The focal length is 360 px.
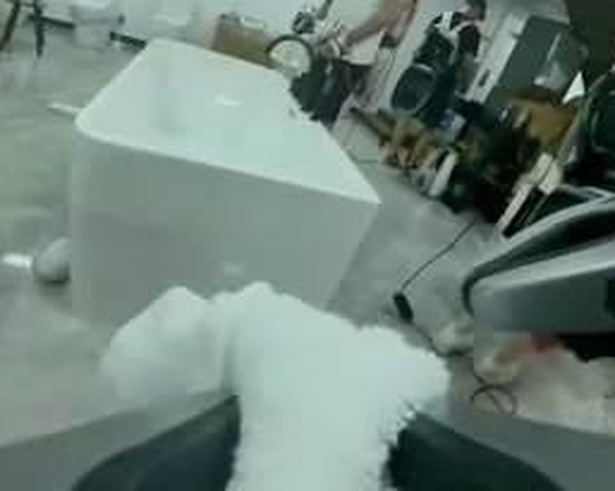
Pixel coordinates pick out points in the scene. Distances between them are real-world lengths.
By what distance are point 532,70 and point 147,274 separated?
12.949 ft

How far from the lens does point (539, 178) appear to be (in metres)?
2.392

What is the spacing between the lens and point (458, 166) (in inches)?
121.74

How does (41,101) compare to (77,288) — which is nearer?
(77,288)

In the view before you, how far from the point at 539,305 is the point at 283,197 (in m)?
0.781

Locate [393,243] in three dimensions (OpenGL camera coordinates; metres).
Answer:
(0.509, 0.010, -2.107)

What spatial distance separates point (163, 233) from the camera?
2.799 feet

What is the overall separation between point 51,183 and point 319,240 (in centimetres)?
125.6

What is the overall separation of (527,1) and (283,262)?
541.9cm

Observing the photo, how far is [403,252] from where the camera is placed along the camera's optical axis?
205.3cm

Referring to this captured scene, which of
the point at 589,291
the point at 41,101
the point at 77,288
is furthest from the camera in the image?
the point at 41,101

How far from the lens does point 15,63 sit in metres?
2.206

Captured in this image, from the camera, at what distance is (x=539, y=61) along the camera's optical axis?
3027mm

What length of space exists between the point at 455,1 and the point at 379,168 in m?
2.845

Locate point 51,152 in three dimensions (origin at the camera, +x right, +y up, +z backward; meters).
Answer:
(-1.298, 0.448, -1.568)

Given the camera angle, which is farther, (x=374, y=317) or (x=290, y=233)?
(x=374, y=317)

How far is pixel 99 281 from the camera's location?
89.4 centimetres

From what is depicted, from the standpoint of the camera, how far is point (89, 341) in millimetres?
912

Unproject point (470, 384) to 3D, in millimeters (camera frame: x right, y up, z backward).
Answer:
(677, -593, -1416)

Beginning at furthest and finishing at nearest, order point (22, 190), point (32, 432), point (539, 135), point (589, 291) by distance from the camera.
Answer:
point (539, 135)
point (22, 190)
point (32, 432)
point (589, 291)

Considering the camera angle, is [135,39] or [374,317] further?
[135,39]

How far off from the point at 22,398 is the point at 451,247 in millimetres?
2348

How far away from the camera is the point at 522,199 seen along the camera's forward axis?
257.8 cm
